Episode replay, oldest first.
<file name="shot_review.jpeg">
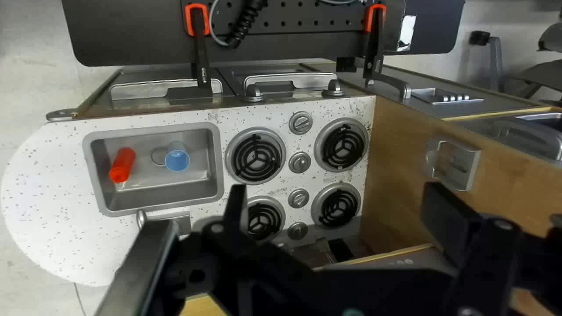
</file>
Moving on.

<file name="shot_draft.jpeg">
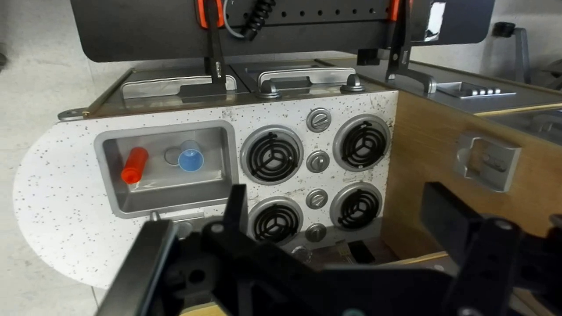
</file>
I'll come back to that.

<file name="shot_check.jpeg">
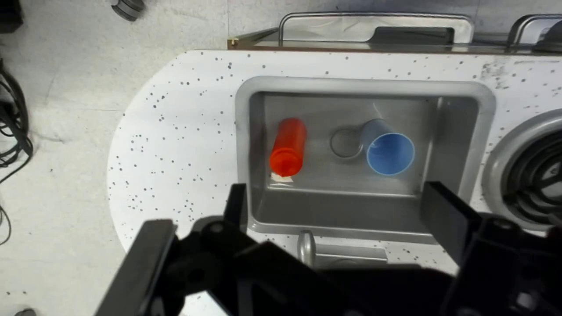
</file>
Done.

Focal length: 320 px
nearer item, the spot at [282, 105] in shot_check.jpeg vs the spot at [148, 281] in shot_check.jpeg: spot at [148, 281] in shot_check.jpeg
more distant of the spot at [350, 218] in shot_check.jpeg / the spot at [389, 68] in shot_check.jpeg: spot at [350, 218] in shot_check.jpeg
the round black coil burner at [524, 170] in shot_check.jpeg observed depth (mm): 304
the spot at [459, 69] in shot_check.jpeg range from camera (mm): 291
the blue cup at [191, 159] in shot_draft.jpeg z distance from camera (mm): 617
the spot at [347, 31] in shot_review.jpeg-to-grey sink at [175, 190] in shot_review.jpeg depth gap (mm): 221
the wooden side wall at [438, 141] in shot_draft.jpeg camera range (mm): 570
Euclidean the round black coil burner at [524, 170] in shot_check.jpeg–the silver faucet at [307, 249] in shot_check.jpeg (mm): 219
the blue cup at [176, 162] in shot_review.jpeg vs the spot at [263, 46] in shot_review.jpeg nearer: spot at [263, 46] in shot_review.jpeg
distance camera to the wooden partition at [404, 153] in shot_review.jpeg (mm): 633
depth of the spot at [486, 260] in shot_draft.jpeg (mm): 90
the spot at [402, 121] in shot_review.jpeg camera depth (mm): 629
